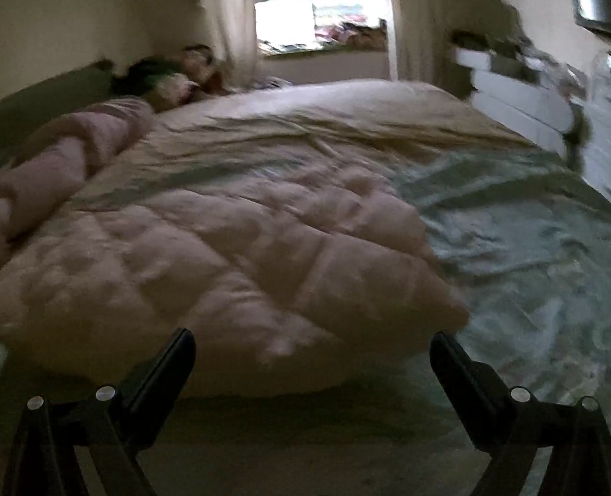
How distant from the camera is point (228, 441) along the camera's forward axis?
19.3 cm

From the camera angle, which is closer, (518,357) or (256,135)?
(518,357)

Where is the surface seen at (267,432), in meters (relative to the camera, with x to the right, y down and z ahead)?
(-0.032, 0.148, 0.198)

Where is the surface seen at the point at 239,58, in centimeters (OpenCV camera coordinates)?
(-59.4, -168.5, 213.3)

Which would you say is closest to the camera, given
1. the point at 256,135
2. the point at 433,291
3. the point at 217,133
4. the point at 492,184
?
the point at 433,291

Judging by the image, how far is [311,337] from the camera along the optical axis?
180mm

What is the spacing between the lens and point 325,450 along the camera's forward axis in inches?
7.16

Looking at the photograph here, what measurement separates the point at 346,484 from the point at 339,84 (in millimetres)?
1667

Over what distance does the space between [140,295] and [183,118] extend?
4.516ft

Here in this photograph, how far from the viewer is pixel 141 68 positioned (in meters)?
1.523

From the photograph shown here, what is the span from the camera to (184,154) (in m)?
0.786

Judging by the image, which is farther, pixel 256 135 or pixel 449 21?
pixel 449 21

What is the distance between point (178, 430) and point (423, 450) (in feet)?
0.670

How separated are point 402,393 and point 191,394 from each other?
0.571ft

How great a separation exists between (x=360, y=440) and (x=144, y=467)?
0.624 feet

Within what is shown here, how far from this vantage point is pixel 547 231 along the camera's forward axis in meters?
0.326

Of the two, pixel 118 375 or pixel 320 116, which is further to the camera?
pixel 320 116

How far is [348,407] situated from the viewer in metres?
0.207

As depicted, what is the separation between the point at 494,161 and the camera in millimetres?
492

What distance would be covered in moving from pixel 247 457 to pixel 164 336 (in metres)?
0.115

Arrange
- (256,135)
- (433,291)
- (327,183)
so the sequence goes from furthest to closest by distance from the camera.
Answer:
1. (256,135)
2. (327,183)
3. (433,291)

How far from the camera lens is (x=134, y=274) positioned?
23.2cm

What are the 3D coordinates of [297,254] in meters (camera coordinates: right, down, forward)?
(-0.006, 0.005, 0.230)
